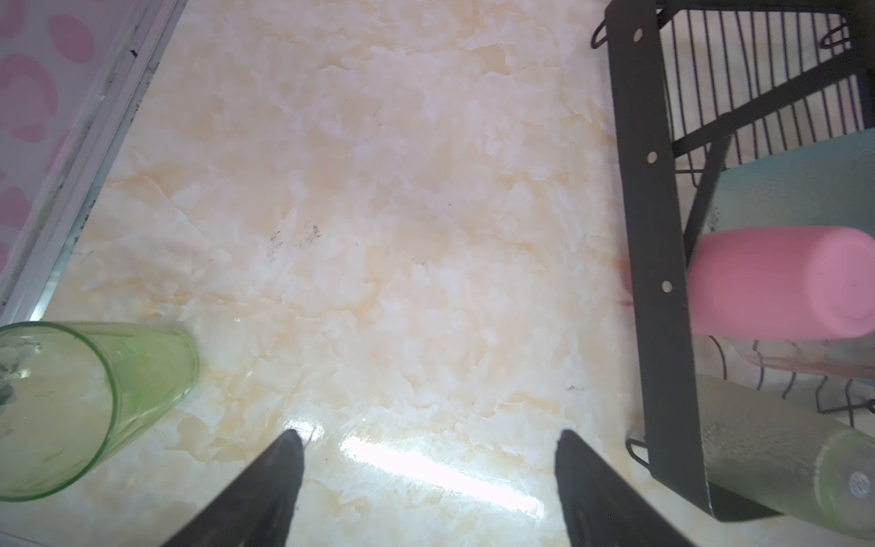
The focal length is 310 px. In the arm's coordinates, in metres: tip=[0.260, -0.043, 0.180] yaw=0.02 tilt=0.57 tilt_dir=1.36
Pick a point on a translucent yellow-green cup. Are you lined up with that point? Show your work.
Translucent yellow-green cup: pixel (92, 380)
Spot straight below the gripper: (399, 353)
Gap right in the picture: about -0.236 m
Gap up in the picture: about -0.013 m
Picture right, in the arm's axes = (cos(yaw), sin(yaw)) = (cos(0.02), sin(0.02)) = (1.000, 0.020)
Picture up, in the arm's axes = (-sin(yaw), cos(yaw)) = (-0.020, 1.000)
Move = gap right * picture right + gap up * picture up = -0.236 * (1.000, 0.020) + (-0.013) * (-0.020, 1.000) = (-0.236, -0.018) m
New position = tip + move = (0.260, -0.043) + (-0.236, -0.018) = (0.024, -0.061) m
Length of the move = sqrt((-0.236)^2 + (-0.018)^2) = 0.237 m
Lined up (within 0.02 m)? 0.237 >= 0.02, so no
